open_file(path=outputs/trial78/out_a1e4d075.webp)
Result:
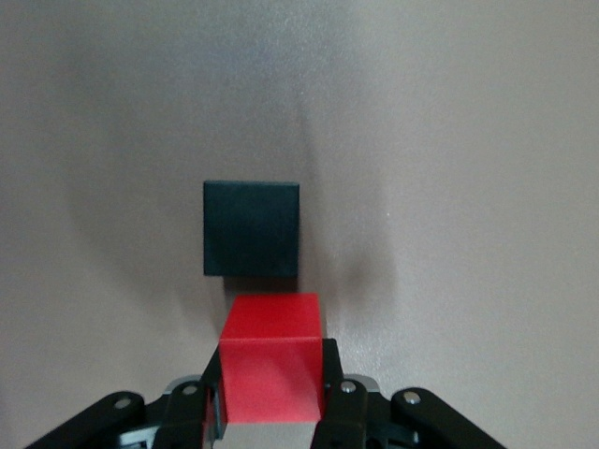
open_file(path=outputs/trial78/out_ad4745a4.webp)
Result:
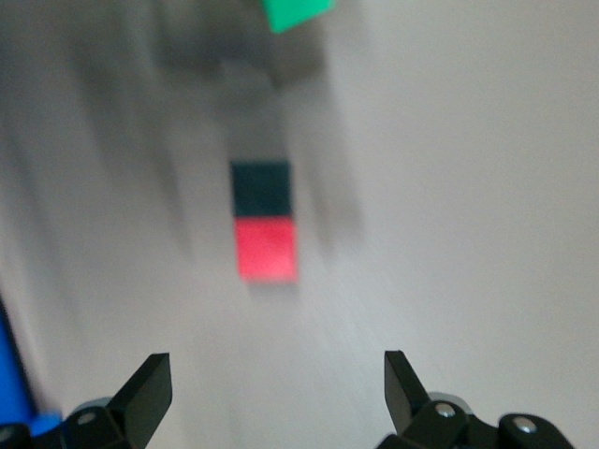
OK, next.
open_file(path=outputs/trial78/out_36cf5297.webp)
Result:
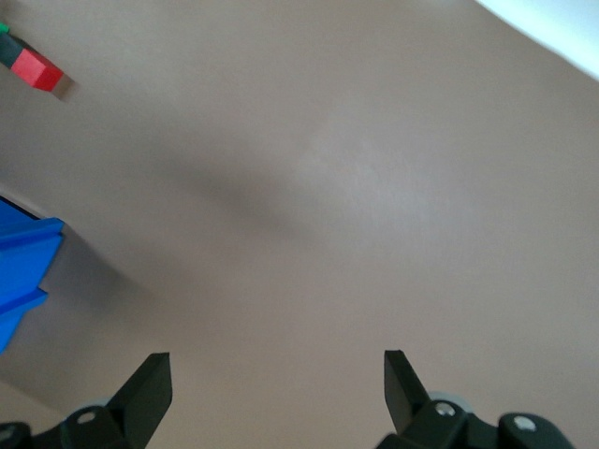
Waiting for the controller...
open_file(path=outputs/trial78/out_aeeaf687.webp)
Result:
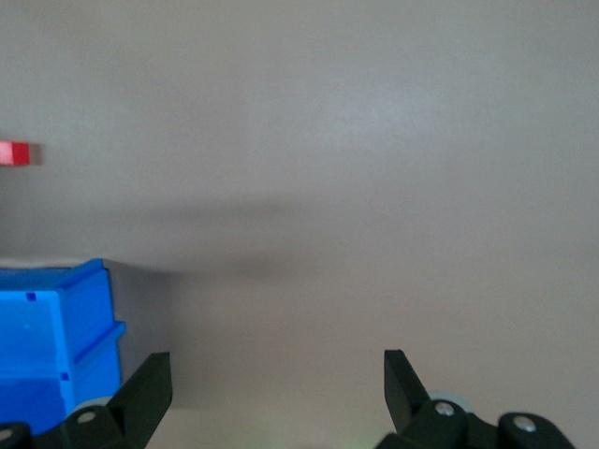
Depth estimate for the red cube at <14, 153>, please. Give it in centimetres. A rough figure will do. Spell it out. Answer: Fifty-five centimetres
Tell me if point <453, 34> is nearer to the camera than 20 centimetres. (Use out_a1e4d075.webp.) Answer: Yes
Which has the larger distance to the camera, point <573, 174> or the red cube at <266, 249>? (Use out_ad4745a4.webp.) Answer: Point <573, 174>
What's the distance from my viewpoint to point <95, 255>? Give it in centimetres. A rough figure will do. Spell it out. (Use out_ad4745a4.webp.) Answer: Twenty-five centimetres
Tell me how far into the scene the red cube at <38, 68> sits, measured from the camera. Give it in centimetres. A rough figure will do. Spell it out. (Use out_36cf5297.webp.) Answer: Forty-seven centimetres
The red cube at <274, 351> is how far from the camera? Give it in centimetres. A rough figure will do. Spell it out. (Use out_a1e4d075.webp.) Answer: Twelve centimetres
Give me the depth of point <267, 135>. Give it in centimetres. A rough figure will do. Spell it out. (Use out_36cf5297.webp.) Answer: Fifty-one centimetres
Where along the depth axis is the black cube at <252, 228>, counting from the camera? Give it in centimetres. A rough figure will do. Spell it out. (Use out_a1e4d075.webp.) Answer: Fourteen centimetres
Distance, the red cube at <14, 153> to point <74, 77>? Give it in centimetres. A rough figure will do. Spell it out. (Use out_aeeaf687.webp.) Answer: Fifteen centimetres
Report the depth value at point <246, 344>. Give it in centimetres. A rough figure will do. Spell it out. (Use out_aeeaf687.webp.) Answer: Sixty-three centimetres
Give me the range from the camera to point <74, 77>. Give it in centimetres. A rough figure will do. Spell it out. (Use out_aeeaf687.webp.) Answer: Fifty-six centimetres
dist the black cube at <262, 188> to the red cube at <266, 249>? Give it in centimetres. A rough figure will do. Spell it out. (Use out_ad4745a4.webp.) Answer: Five centimetres
